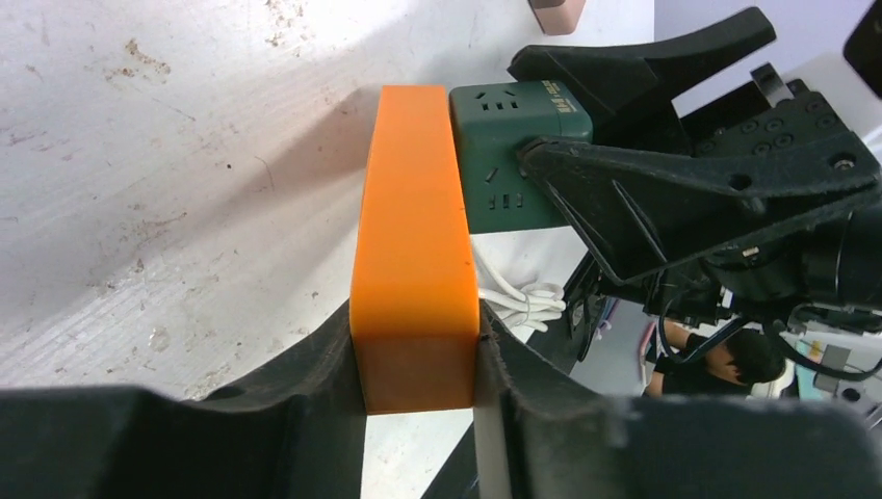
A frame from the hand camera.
- How many inches is the orange socket strip from the camera along each axis? The axes are x right, y down, z forward; give signed x, y, z.
= (-0.2, 0.2, 4.2)
